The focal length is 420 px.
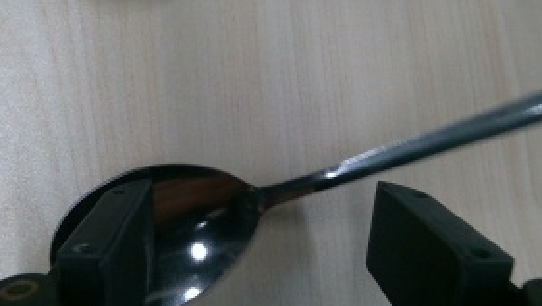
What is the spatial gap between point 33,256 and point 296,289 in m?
0.070

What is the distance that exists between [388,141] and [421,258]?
62mm

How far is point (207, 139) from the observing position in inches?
4.50

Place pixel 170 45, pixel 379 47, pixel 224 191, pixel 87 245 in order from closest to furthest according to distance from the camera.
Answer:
pixel 87 245
pixel 224 191
pixel 170 45
pixel 379 47

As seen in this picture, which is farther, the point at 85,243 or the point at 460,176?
the point at 460,176

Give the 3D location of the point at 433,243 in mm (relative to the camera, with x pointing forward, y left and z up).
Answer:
(75, -28, -16)

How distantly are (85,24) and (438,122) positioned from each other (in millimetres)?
111

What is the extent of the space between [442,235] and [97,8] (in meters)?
0.098

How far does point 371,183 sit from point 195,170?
62 mm

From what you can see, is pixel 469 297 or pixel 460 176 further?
pixel 460 176

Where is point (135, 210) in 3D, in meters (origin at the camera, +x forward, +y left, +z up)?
(0.073, 0.024, -0.010)

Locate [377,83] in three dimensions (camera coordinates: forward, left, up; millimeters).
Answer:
(136, -32, 21)

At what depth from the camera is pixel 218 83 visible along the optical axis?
0.387 ft

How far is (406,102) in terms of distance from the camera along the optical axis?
5.48 inches

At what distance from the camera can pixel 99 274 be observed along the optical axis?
0.186 feet

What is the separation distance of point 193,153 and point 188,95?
0.016 meters

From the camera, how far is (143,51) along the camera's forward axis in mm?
111

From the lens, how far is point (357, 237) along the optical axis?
12.7cm

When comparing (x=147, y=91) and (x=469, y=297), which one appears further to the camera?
(x=147, y=91)

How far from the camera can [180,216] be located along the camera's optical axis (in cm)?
8.7

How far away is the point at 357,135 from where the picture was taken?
0.131 metres

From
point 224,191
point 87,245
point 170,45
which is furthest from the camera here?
point 170,45

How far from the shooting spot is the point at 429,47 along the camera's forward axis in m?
0.145
